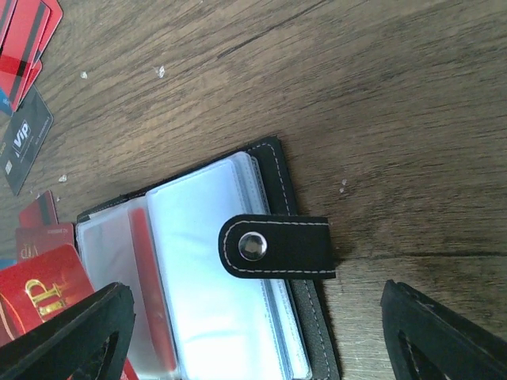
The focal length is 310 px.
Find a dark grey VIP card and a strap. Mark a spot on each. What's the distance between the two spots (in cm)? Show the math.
Dark grey VIP card: pixel (24, 138), depth ~ 25.3 cm
Strap: pixel (305, 252), depth ~ 10.8 cm
Difference in the image plane ~ 21.7 cm
Depth difference = 25.3 - 10.8 = 14.5 cm
Straight-line distance = sqrt(difference in the image plane**2 + depth difference**2) = sqrt(21.7**2 + 14.5**2) = 26.1 cm
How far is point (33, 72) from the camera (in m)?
0.24
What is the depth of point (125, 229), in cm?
17.1
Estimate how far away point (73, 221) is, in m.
0.22
